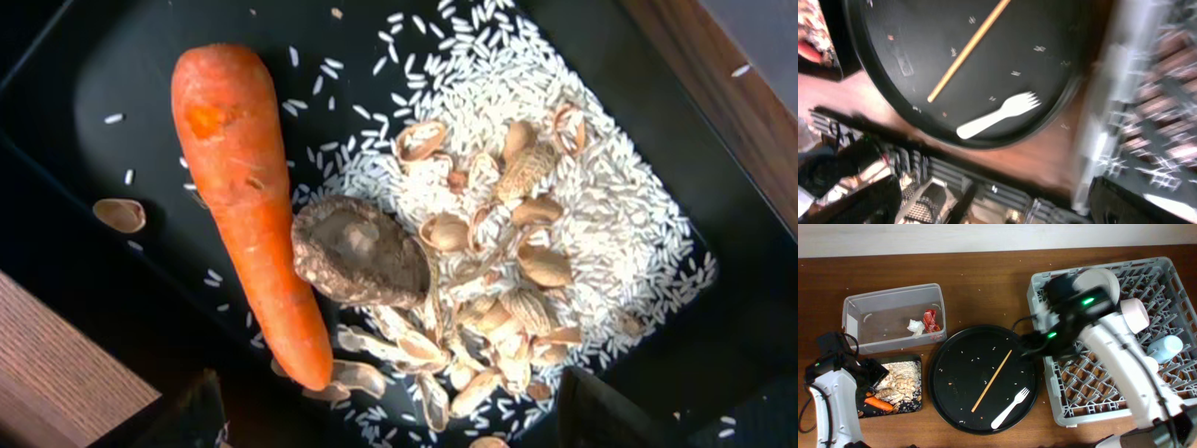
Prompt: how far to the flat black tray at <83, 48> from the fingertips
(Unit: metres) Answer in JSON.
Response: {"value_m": 0.160}

